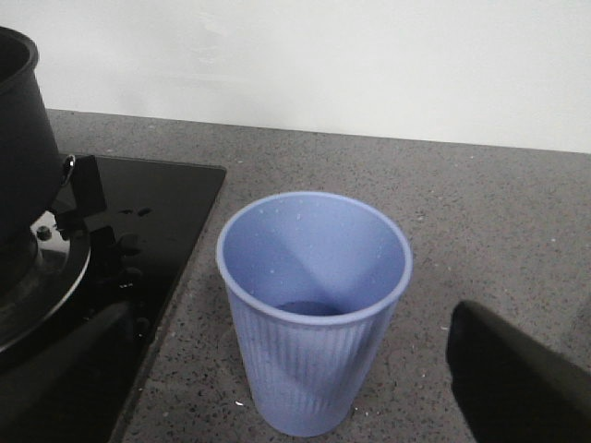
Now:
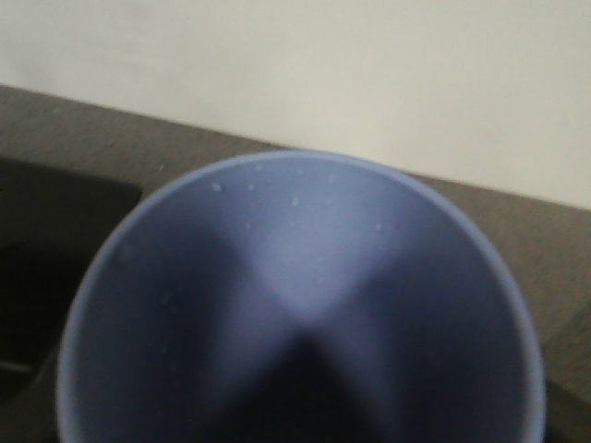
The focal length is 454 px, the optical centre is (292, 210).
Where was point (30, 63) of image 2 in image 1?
[129, 94]
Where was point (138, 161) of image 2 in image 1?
[218, 153]
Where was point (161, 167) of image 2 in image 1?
[236, 156]
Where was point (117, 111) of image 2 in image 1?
[196, 122]
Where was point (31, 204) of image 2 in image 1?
[149, 187]
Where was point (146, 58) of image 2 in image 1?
[216, 77]
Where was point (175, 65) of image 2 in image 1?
[238, 80]
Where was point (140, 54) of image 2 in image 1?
[211, 75]
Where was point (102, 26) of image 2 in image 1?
[181, 57]
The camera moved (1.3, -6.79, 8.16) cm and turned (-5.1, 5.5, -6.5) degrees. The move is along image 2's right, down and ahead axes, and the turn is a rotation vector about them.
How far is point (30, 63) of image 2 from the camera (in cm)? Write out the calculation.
In image 1: (129, 94)
Lens distortion: small
With the camera's turn undone = (129, 94) rotated by (5.1, -5.5, 6.5) degrees = (90, 22)
Disparity in x = 90 - 30 = 60 px
Pixels from centre = 90 - 292 = -202 px
Depth = (focal length · move right - pixels from centre · move ahead) / disparity = (454 · 1.3 - (-202) · 8.16) / 60 = (590.2 - (-1648.32)) / 60 = 2238.52 / 60 = 37.3 cm
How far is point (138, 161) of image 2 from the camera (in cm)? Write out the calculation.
In image 1: (218, 153)
Lens distortion: small
With the camera's turn undone = (218, 153) rotated by (5.1, -5.5, 6.5) degrees = (180, 99)
Disparity in y = 99 - 161 = -62 px
Pixels from centre = 99 - 210 = -111 px
Depth = (focal length · move down - pixels from centre · move ahead) / disparity = (454 · (-6.79) - (-111) · 8.16) / (-62) = (-3082.66 - (-905.76)) / (-62) = -2176.9 / (-62) = 35.1 cm
